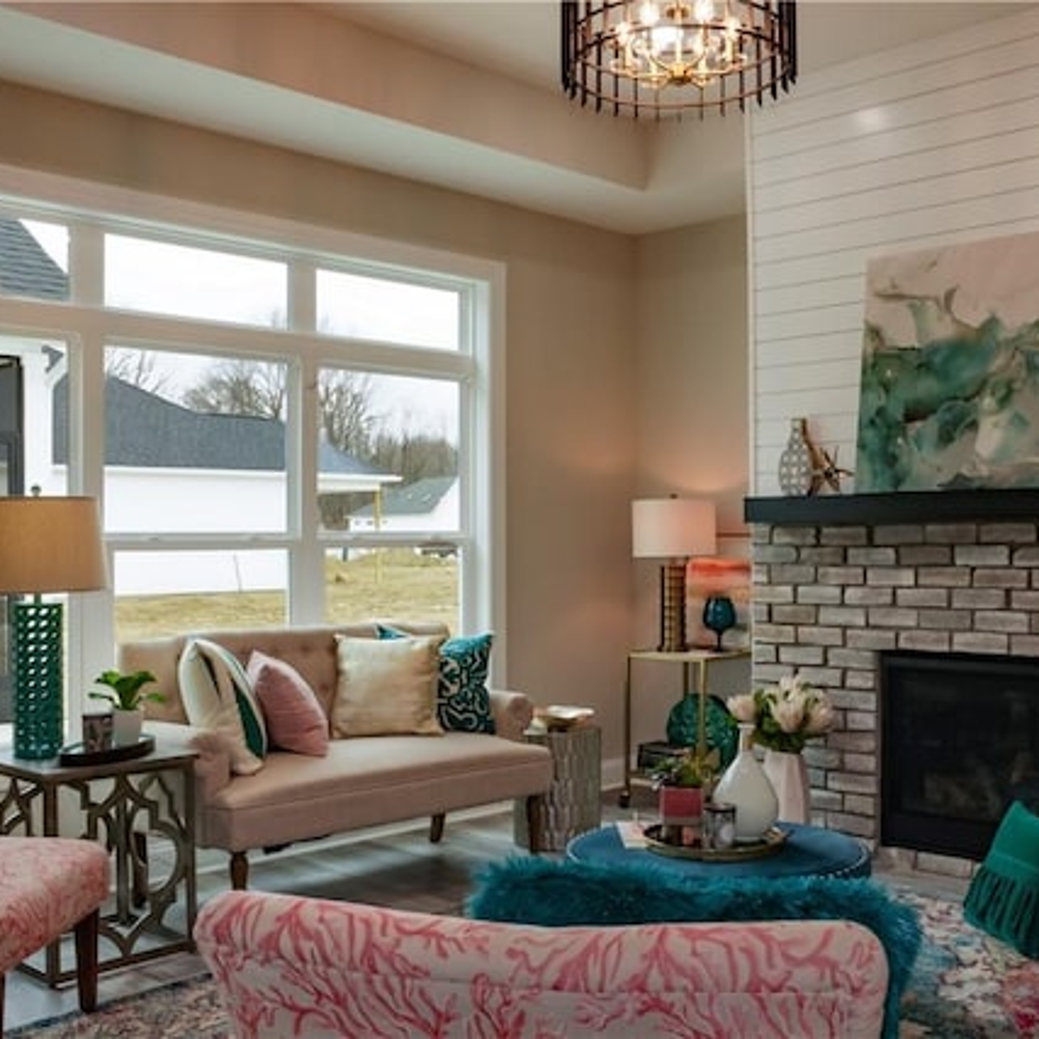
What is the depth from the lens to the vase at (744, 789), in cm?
343.2
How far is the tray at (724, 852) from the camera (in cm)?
335.9
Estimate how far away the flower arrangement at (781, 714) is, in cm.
471.9
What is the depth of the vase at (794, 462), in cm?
495.3
